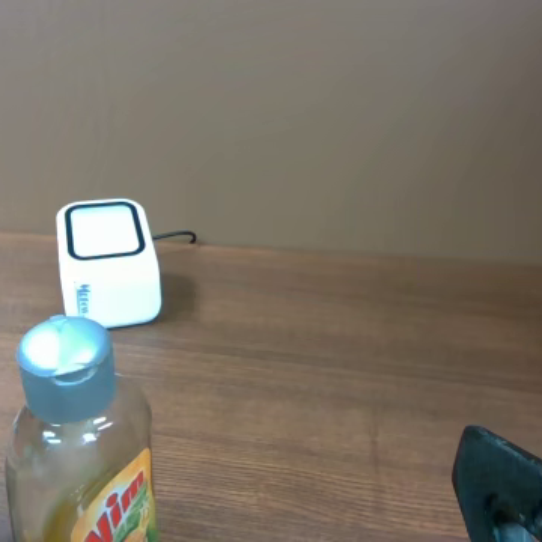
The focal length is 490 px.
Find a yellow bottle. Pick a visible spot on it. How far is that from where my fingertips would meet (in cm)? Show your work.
Where the fingertips would meet: pixel (218, 449), depth ≈ 9.5 cm
Yellow bottle: pixel (79, 453), depth ≈ 16.2 cm
Forward = object depth − fingertip depth = 16.2 − 9.5 = 6.7 cm
Right of the fingertips ≈ -4.7 cm
Down from the fingertips ≈ 2.6 cm
Distance = √(forward² + right² + down²) = √(6.7² + (-4.7)² + 2.6²) = 8.6 cm
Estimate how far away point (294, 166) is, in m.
0.574
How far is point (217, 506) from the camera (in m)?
0.291
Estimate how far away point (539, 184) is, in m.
0.542
